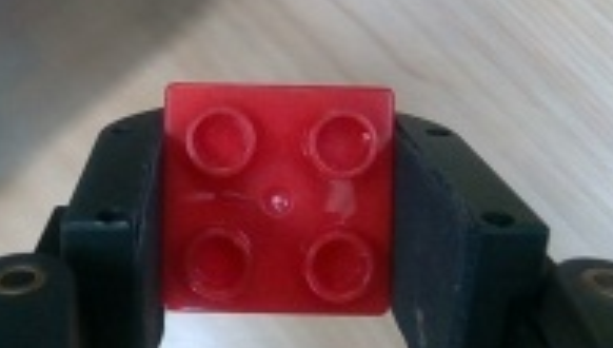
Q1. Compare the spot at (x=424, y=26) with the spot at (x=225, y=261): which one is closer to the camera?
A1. the spot at (x=225, y=261)

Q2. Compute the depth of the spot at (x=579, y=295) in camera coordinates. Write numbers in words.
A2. seventy-four millimetres

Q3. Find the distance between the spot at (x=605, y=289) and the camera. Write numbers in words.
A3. seventy-six millimetres

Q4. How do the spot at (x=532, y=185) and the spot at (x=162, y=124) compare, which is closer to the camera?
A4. the spot at (x=162, y=124)

